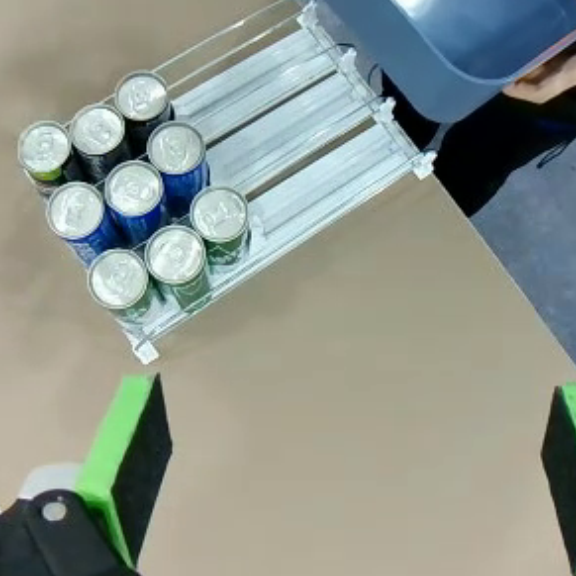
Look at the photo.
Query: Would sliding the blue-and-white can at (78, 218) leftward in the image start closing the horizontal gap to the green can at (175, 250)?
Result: No
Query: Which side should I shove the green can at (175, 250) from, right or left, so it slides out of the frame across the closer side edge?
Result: Right
